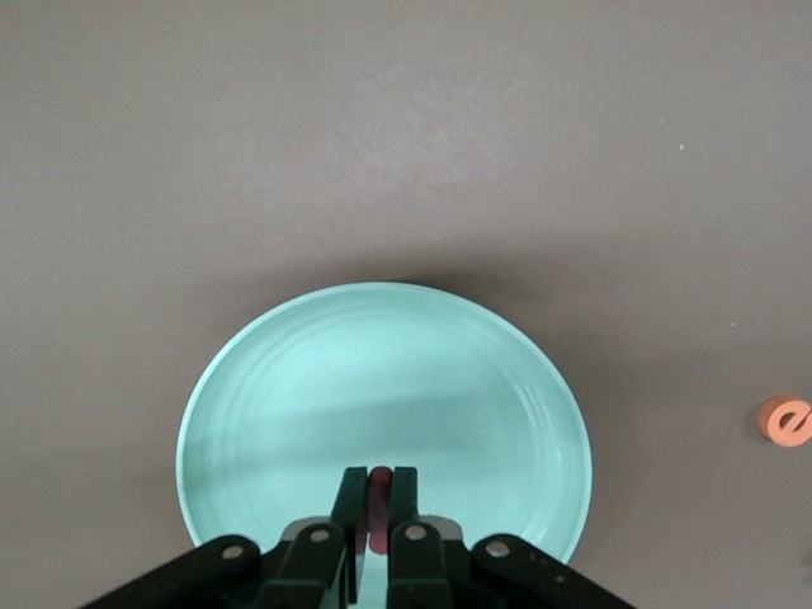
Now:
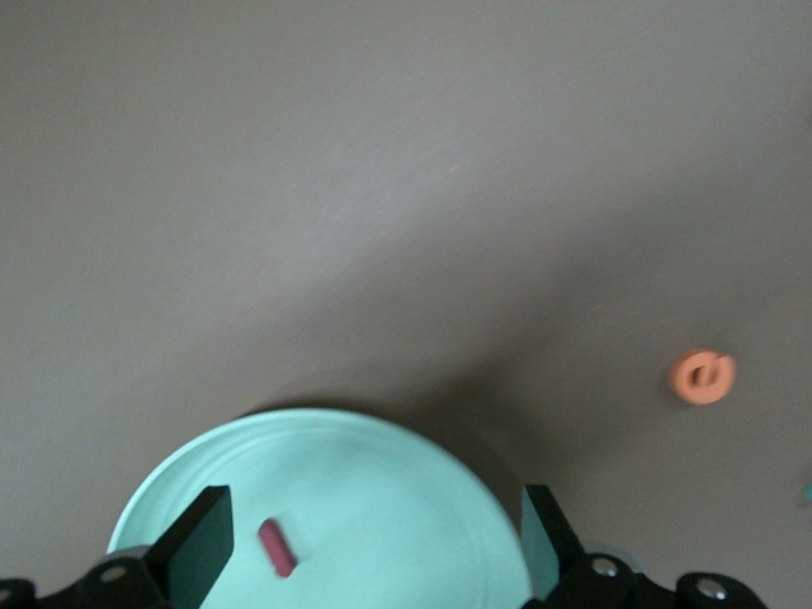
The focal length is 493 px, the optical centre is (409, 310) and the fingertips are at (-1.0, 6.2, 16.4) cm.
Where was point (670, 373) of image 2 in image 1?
[763, 407]
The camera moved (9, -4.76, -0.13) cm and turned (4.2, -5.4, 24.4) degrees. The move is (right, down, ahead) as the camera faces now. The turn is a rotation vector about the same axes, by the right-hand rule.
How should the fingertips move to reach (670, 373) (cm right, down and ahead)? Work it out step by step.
Match in image 1: (763, 407)
Lens distortion: small
With the camera's turn undone = (763, 407) rotated by (-4.2, 5.4, -24.4) degrees = (858, 273)
Disparity in x = 858 - 670 = 188 px
Pixels from centre = 858 - 409 = 449 px
Depth = (focal length × move right - pixels from centre × move ahead) / disparity = (493 × 9 - 449 × (-0.13)) / 188 = (4437 - (-58.37)) / 188 = 4495.37 / 188 = 23.9 cm
Right of the camera = (x - centre x) × depth / focal length = (670 - 409) × 23.9 / 493 = 12.7 cm
Down from the camera = (y - centre y) × depth / focal length = (373 - 310) × 23.9 / 493 = 3.1 cm
From the fingertips = (right, down, depth) - fingertips = (12.7, 3.1, 23.9) - (-1.0, 6.2, 16.4) = (13.7, -3.1, 7.5) cm
Between the fingers? no
